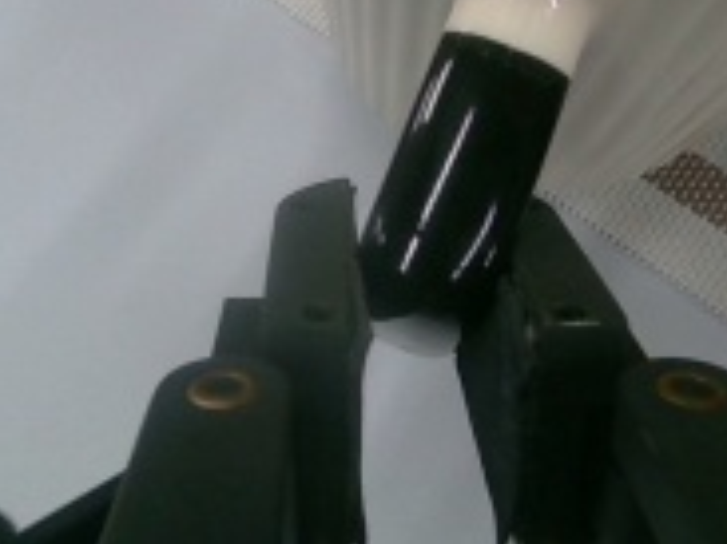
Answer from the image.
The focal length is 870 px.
- I'm trying to tell which is farther from the camera, the spot at <427, 41> or the spot at <625, 272>.
- the spot at <625, 272>
- Please compute the straight-line distance between the spot at <156, 61> and the spot at <5, 204>.
- approximately 1.9 in
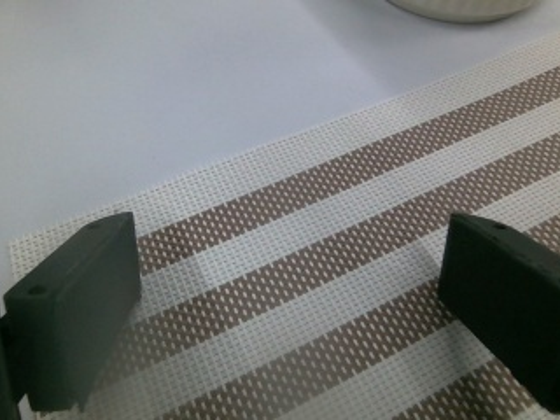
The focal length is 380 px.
- I'm trying to tell which is farther from the camera, the spot at <9, 270> or the spot at <506, 21>.
- the spot at <506, 21>
- Please compute the straight-line distance between the spot at <9, 270> and the spot at <286, 294>.
- approximately 3.0 in
